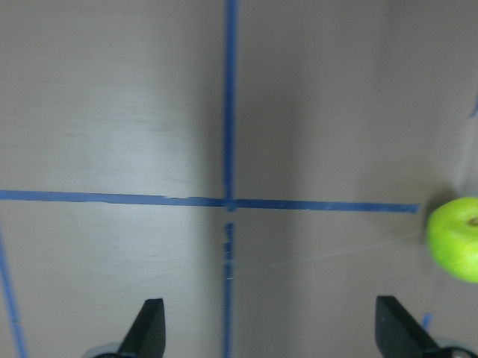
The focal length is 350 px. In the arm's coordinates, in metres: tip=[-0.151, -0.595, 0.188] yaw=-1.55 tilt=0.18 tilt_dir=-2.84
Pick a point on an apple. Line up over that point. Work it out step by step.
Apple: pixel (452, 227)
Where the gripper would land: (243, 182)
Error right in the picture ≈ 0.192 m
Error up in the picture ≈ -0.039 m
Picture right, in the arm's axes = (cos(yaw), sin(yaw)) = (cos(-1.55), sin(-1.55)) = (0.021, -1.000)
Picture up, in the arm's axes = (-sin(yaw), cos(yaw)) = (1.000, 0.021)
Move = error right × picture right + error up × picture up = 0.192 × (0.021, -1.000) + (-0.039) × (1.000, 0.021) = (-0.035, -0.193) m
Target = tip + move = (-0.151, -0.595) + (-0.035, -0.193) = (-0.186, -0.788) m
Length of the move = √((-0.035)² + (-0.193)²) = 0.196 m
Lined up before moving (within 0.02 m)? 0.196 ≥ 0.02, so no
